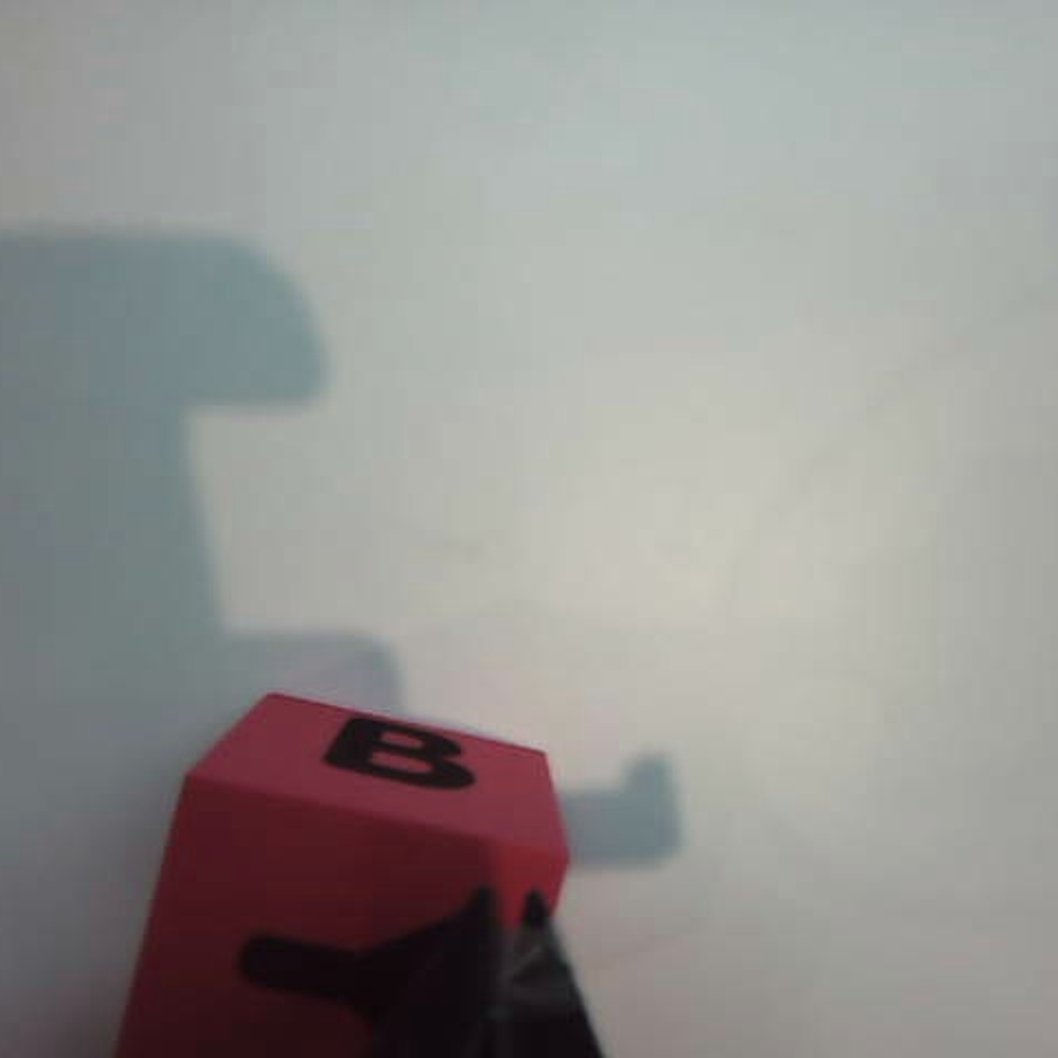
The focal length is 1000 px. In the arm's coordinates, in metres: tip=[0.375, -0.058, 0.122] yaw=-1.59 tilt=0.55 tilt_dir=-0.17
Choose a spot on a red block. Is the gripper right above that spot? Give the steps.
Red block: pixel (331, 825)
Spot straight below the gripper: (506, 818)
Error right in the image ~ -0.023 m
Error up in the image ~ 0.001 m
Image right, in the arm's axes = (cos(yaw), sin(yaw)) = (cos(-1.59), sin(-1.59)) = (-0.019, -1.000)
Image up, in the arm's axes = (-sin(yaw), cos(yaw)) = (1.000, -0.019)
Move = error right * image right + error up * image up = -0.023 * (-0.019, -1.000) + 0.001 * (1.000, -0.019) = (0.001, 0.023) m
Goal = tip + move = (0.375, -0.058) + (0.001, 0.023) = (0.376, -0.035) m
Distance to move = sqrt(0.001**2 + 0.023**2) = 0.023 m
Lined up (within 0.02 m)? 0.023 >= 0.02, so no
